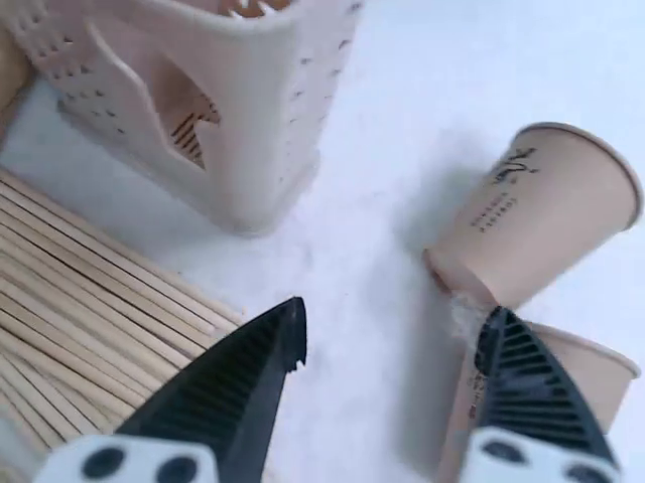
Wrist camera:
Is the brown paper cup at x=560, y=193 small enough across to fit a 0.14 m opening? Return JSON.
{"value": true}
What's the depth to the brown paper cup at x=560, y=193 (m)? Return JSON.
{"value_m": 0.215}
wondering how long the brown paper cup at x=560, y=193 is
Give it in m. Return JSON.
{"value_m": 0.093}
